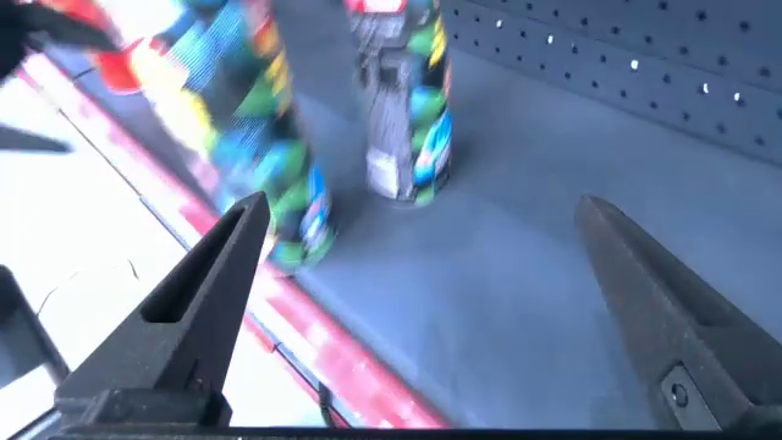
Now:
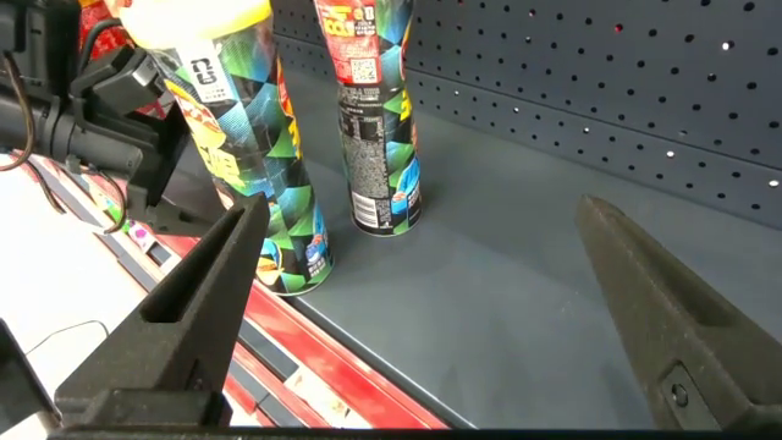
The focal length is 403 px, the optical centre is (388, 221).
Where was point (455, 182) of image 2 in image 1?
[490, 139]
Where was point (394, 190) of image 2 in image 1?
[418, 150]
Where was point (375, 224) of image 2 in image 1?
[394, 193]
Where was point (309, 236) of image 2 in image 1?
[304, 206]
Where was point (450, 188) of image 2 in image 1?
[484, 146]
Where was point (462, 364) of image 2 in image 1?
[483, 374]
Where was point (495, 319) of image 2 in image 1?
[528, 318]
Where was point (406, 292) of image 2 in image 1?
[421, 276]
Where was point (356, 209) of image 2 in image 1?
[370, 173]
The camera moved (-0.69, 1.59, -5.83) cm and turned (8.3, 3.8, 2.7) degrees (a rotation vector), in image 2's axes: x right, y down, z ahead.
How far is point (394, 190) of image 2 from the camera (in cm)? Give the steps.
Match in image 1: (418, 150)
Lens distortion: small
Corrected for the turn = (418, 150) rotated by (-8.3, -3.8, -2.7) degrees = (389, 209)
Disparity in y = 209 - 190 = 19 px
Pixels from centre = 209 - 221 = -12 px
Depth = (focal length * move down - pixels from centre * move ahead) / disparity = (403 * 1.59 - (-12) * (-5.83)) / 19 = (640.77 - 69.96) / 19 = 570.81 / 19 = 30.0 cm
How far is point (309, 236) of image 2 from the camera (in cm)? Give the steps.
Match in image 1: (304, 206)
Lens distortion: small
Corrected for the turn = (304, 206) rotated by (-8.3, -3.8, -2.7) degrees = (276, 270)
Disparity in y = 270 - 236 = 34 px
Pixels from centre = 270 - 221 = 49 px
Depth = (focal length * move down - pixels from centre * move ahead) / disparity = (403 * 1.59 - 49 * (-5.83)) / 34 = (640.77 - (-285.67)) / 34 = 926.44 / 34 = 27.2 cm
